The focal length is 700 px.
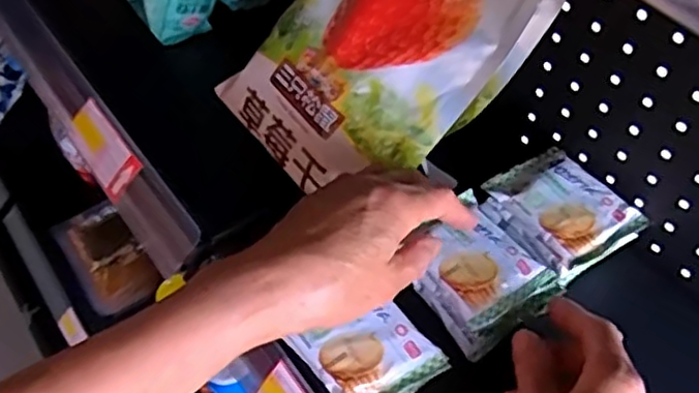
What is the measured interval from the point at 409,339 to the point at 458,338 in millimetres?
49

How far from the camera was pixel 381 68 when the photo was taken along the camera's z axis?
18.48 inches

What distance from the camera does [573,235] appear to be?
45.2cm

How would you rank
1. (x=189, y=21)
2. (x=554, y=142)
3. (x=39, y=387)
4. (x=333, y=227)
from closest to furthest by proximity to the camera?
1. (x=39, y=387)
2. (x=333, y=227)
3. (x=554, y=142)
4. (x=189, y=21)

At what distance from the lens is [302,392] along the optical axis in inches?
16.66

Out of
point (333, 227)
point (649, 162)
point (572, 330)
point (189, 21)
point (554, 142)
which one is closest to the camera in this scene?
point (333, 227)

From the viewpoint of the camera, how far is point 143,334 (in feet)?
1.020

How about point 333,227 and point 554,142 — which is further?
point 554,142

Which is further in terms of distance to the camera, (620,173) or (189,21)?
(189,21)

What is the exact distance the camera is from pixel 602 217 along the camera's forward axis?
18.10 inches

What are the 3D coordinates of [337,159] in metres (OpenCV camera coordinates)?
(-0.008, -0.025, 0.483)

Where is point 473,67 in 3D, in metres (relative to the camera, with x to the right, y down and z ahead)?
(0.079, -0.082, 0.446)

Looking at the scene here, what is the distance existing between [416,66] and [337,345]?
0.618 ft

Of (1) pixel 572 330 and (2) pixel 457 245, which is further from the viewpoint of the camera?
(2) pixel 457 245

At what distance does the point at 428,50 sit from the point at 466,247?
132mm

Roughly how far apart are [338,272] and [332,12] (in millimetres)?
235

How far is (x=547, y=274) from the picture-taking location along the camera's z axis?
43.8cm

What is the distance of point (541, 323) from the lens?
439 mm

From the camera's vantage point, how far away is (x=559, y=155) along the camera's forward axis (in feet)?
1.631

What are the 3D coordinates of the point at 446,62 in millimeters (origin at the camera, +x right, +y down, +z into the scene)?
(63, -87, 454)

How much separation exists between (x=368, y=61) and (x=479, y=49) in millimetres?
76

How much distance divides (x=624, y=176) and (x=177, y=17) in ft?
1.251

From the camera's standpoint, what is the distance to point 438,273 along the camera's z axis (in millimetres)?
432
